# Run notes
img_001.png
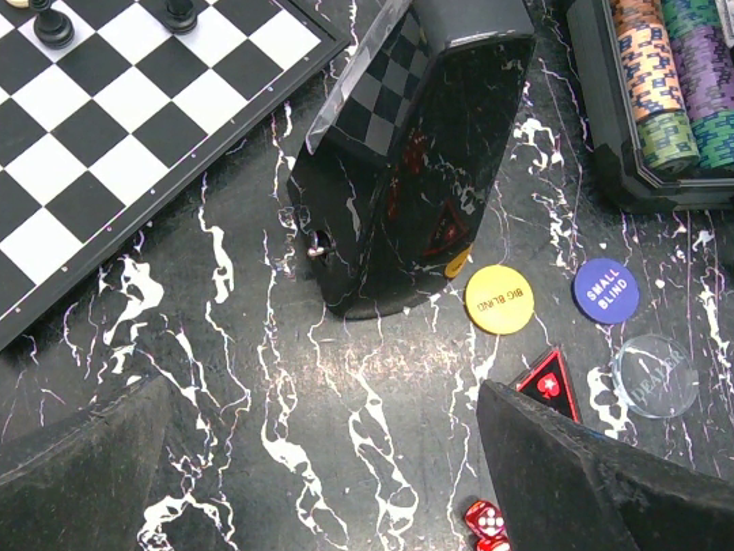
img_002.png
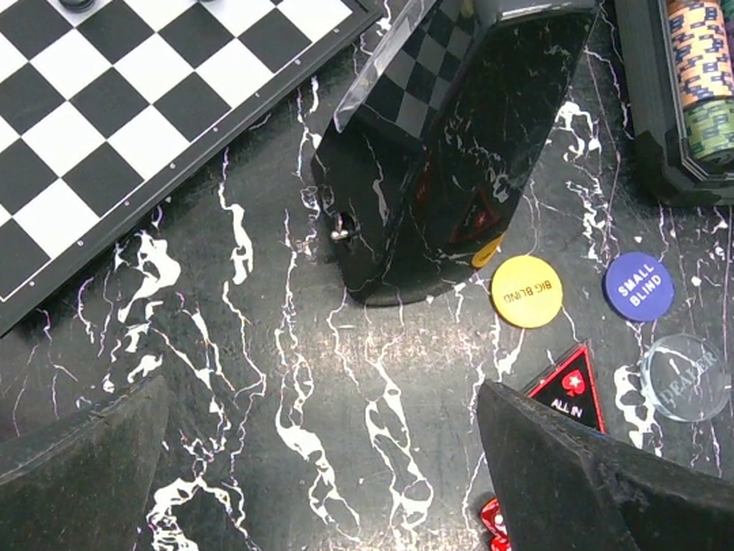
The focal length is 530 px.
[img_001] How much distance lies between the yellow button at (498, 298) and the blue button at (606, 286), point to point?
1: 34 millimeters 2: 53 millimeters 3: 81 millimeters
3: 81 millimeters
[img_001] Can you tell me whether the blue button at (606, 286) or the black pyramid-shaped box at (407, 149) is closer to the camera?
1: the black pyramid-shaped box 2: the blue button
1: the black pyramid-shaped box
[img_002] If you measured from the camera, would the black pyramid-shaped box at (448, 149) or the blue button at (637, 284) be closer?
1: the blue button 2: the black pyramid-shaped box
2: the black pyramid-shaped box
